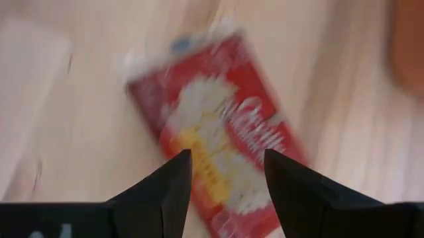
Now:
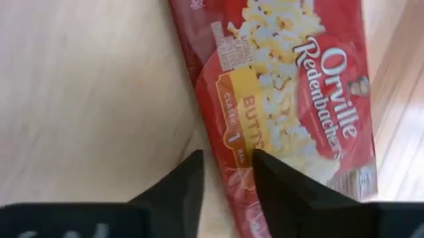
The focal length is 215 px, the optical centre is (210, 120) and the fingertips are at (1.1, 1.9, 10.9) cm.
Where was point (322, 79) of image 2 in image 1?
[244, 122]
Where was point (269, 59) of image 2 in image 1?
[202, 119]
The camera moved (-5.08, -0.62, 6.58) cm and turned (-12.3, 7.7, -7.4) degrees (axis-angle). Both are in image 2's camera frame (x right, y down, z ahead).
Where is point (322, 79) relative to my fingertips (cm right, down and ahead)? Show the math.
In image 1: (244, 122)
Lens distortion: small
Without the rotation = (244, 122) rotated by (12.3, -7.7, 7.4) degrees = (218, 78)
Disparity in x = 218 − 322 = -104 px
Pixels from centre = 218 − 210 = 8 px
Depth = (focal length × move right − pixels from centre × move ahead) / disparity = (215 × (-5.08) − 8 × 6.58) / (-104) = (-1092.2 − 52.64) / (-104) = -1144.84 / (-104) = 11.0 cm
Right of the camera = (x − centre x) × depth / focal length = (322 − 210) × 11.0 / 215 = 5.7 cm
Down from the camera = (y − centre y) × depth / focal length = (79 − 120) × 11.0 / 215 = -2.1 cm
Offset = (right, down, depth) − fingertips = (5.7, -2.1, 11.0) − (1.1, 1.9, 10.9) = (4.6, -4.0, 0.1) cm
Between the fingers? no
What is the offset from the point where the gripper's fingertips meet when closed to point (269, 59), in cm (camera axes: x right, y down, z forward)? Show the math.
In image 1: (202, 119)
Lens distortion: small
Without the rotation = (202, 119) rotated by (12.3, -7.7, 7.4) degrees = (175, 69)
Disparity in x = 175 − 269 = -94 px
Pixels from centre = 175 − 210 = -35 px
Depth = (focal length × move right − pixels from centre × move ahead) / disparity = (215 × (-5.08) − (-35) × 6.58) / (-94) = (-1092.2 − (-230.3)) / (-94) = -861.9 / (-94) = 9.2 cm
Right of the camera = (x − centre x) × depth / focal length = (269 − 210) × 9.2 / 215 = 2.5 cm
Down from the camera = (y − centre y) × depth / focal length = (59 − 120) × 9.2 / 215 = -2.6 cm
Offset = (right, down, depth) − fingertips = (2.5, -2.6, 9.2) − (1.1, 1.9, 10.9) = (1.4, -4.5, -1.7) cm
Between the fingers? no
